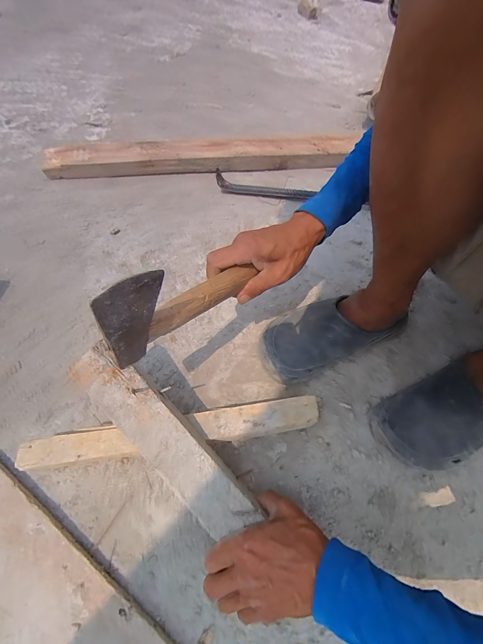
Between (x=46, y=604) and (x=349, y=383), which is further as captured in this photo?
(x=349, y=383)

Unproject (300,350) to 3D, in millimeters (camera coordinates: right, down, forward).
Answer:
(89, 44, 431)

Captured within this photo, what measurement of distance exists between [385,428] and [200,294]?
1.036ft

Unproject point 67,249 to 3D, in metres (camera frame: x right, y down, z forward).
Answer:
(-0.339, -0.141, 0.556)

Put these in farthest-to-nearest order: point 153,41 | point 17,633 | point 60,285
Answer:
point 153,41 > point 60,285 > point 17,633

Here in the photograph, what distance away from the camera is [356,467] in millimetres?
409

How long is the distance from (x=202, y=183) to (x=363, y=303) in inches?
18.46

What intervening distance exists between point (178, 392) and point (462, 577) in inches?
17.19

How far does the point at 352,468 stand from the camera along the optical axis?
16.09 inches

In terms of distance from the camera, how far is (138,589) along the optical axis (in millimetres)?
340

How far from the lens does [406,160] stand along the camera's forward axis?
0.205 m

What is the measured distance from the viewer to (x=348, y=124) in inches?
31.17

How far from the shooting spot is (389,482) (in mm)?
401

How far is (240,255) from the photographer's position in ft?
1.082

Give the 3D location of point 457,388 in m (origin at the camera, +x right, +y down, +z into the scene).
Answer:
(0.300, 0.093, 0.395)

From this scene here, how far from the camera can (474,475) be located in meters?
0.406

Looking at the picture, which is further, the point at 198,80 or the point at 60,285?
the point at 198,80

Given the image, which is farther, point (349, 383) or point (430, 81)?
point (349, 383)

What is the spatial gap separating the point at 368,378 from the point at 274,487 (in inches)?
8.93

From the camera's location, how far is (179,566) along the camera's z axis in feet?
1.155

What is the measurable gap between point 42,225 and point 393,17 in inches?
25.08

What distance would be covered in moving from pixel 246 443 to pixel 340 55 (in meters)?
1.233

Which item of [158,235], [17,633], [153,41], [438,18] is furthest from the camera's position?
[153,41]
